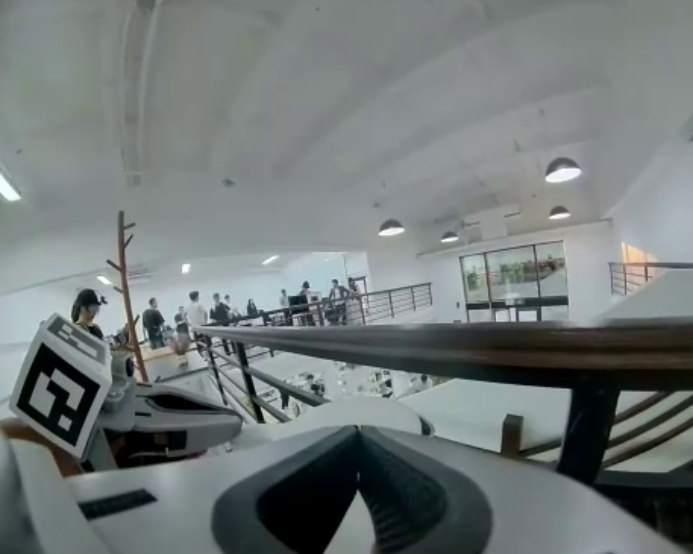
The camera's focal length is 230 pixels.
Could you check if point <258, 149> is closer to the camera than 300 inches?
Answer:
Yep.
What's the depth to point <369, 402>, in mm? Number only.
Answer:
225
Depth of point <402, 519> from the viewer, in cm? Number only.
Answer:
5.5
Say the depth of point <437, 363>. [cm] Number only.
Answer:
30.6
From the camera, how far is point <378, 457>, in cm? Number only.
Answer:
7.4
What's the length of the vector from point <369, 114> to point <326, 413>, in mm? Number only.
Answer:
3821
